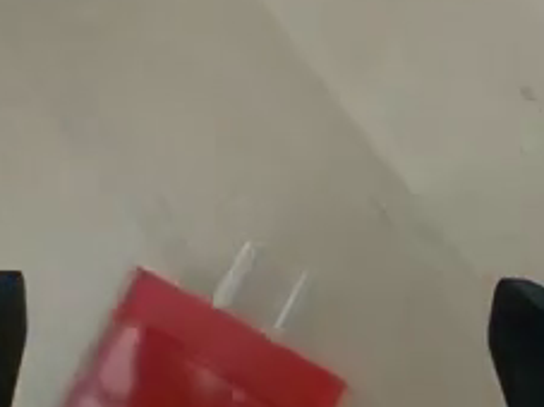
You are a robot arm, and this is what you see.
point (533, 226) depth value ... 16.9 cm.
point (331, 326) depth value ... 16.7 cm.
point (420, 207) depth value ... 17.2 cm.
